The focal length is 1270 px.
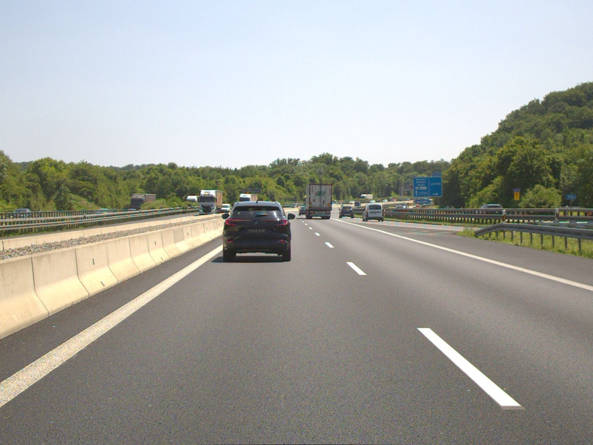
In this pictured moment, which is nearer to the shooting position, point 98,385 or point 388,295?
point 98,385

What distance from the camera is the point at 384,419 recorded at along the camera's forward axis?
8934mm

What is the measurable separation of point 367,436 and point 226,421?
114 cm

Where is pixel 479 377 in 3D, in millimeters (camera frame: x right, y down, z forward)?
(1598, 1344, 11097)

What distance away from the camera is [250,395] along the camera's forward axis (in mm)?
10125

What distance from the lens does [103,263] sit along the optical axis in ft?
71.9

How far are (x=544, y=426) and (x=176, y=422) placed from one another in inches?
100

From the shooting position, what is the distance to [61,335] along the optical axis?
581 inches

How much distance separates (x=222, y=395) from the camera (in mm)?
10159

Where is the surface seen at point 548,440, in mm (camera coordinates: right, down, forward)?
(1621, 1390, 8174)

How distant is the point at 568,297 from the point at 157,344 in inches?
358

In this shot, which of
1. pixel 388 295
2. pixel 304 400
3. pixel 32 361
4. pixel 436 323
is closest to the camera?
pixel 304 400

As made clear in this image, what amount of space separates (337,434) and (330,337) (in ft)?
19.4

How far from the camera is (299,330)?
15357 mm

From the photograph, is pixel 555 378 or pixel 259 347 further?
pixel 259 347

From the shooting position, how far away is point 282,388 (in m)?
10.4

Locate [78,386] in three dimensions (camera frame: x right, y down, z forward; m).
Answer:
(-1.78, 1.33, 10.40)

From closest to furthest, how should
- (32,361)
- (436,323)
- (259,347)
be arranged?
(32,361) < (259,347) < (436,323)

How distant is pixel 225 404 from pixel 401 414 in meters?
1.34

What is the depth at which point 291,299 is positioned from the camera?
20.1 metres

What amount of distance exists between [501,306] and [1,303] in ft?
25.8

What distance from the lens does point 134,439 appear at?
8.16 metres

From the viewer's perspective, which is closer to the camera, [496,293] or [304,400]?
[304,400]
